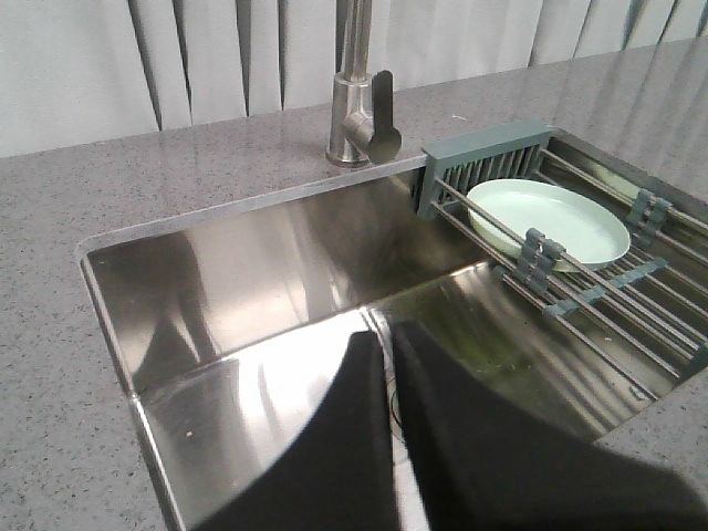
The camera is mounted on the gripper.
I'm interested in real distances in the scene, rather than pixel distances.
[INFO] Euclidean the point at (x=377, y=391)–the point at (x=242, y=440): 50.3 centimetres
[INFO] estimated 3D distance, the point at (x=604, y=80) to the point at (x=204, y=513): 85.5 centimetres
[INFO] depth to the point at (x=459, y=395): 7.9 centimetres
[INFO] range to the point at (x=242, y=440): 54.0 centimetres
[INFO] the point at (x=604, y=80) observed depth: 90.3 centimetres
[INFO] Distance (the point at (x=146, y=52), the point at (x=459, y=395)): 60.4 centimetres
